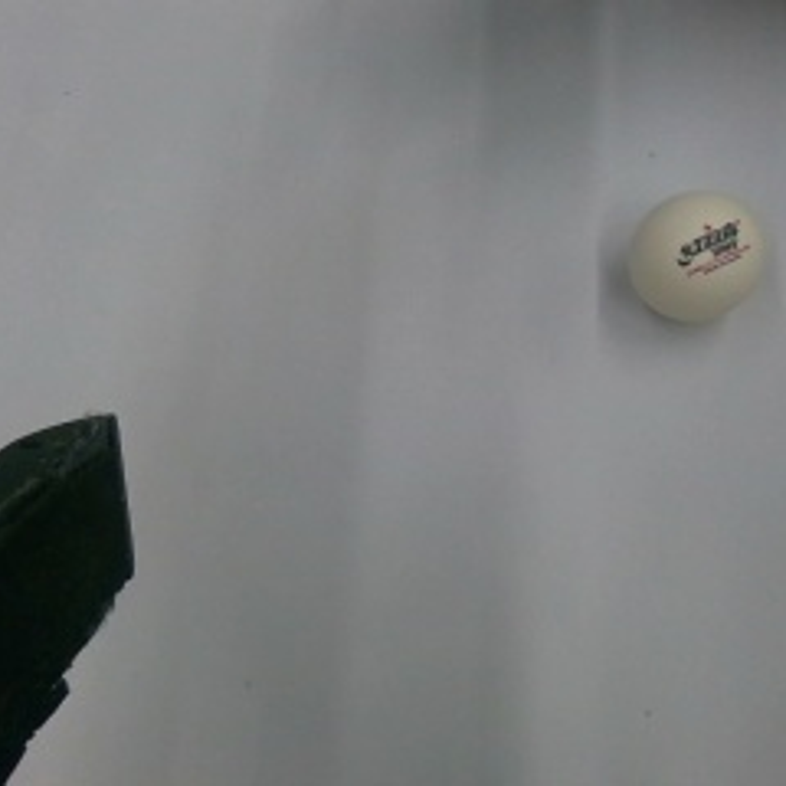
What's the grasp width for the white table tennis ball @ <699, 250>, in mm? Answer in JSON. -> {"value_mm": 38}
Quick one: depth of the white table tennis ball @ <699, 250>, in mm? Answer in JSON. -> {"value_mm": 202}
